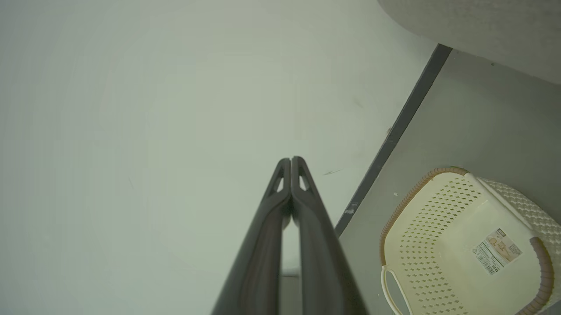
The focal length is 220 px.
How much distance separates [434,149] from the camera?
51.9cm

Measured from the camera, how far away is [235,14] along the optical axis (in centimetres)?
41.2

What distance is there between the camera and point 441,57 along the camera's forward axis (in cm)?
50.7

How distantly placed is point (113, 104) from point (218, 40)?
0.298m

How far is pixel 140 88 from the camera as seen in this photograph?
482 mm

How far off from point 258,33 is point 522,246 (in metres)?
0.603

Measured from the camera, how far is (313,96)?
550 mm

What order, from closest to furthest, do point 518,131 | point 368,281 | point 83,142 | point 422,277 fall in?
point 518,131, point 422,277, point 83,142, point 368,281

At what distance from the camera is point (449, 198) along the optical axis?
42.6 cm

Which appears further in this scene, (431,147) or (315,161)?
(315,161)

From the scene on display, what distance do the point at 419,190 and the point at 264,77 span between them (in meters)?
0.407

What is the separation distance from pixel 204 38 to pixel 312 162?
457mm

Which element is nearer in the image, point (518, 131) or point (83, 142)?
point (518, 131)

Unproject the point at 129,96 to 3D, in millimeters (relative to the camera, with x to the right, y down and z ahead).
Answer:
(-352, -136, 491)

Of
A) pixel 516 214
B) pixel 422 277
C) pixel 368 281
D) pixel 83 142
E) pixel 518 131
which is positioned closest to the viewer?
pixel 516 214

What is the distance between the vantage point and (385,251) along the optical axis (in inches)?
18.72

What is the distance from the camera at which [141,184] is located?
24.36 inches

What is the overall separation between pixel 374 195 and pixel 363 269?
0.266 m

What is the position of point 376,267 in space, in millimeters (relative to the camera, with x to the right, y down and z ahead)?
(299, 357, 674)

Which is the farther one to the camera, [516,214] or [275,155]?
[275,155]

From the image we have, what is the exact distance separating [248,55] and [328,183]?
515 mm

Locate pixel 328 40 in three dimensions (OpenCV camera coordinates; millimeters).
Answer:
(100, -247, 464)

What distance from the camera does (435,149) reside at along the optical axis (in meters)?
0.516
